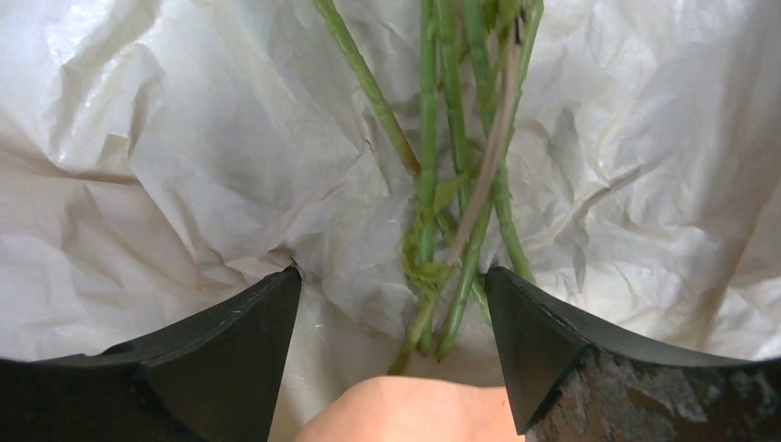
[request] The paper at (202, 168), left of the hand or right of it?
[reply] left
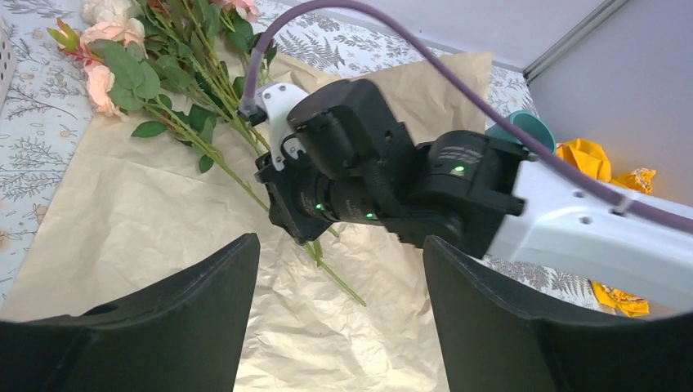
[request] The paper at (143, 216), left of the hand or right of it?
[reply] left
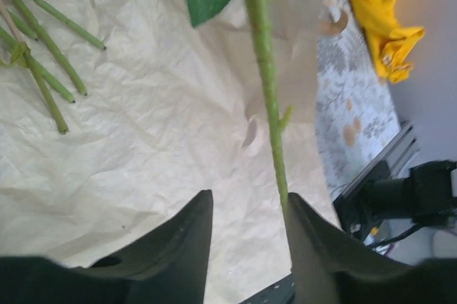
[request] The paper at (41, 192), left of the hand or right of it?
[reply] left
